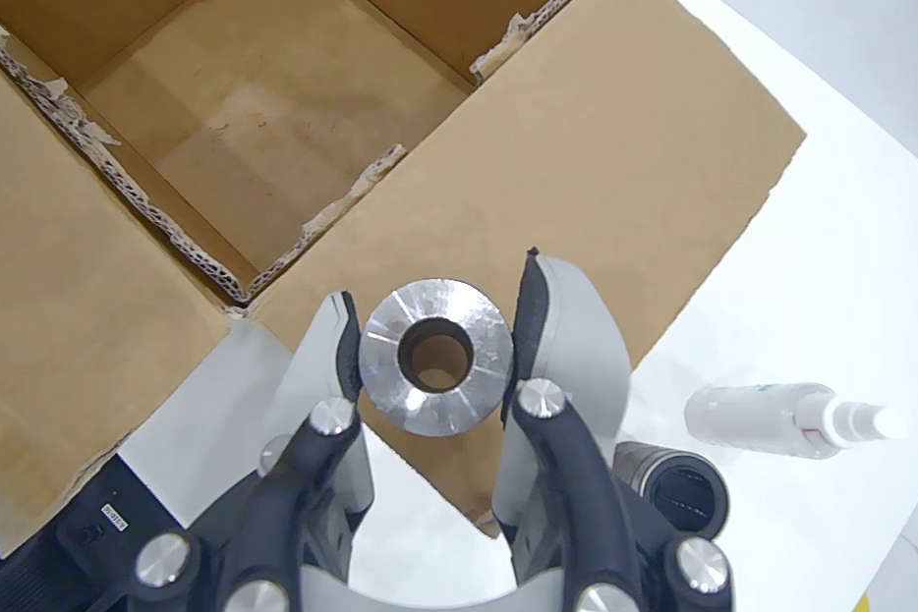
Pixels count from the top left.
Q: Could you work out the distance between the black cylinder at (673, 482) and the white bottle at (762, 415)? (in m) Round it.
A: 0.06
